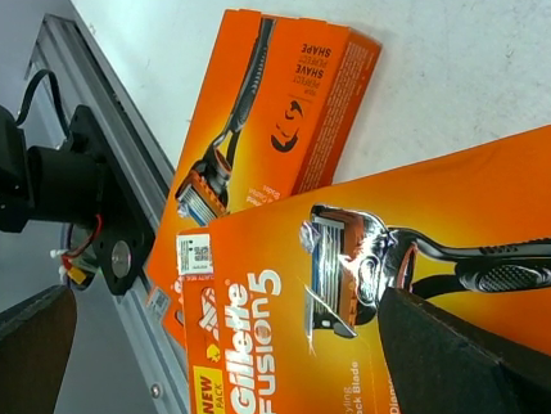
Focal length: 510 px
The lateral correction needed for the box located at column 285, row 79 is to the right.
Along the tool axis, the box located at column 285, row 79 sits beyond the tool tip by 13.7 cm.
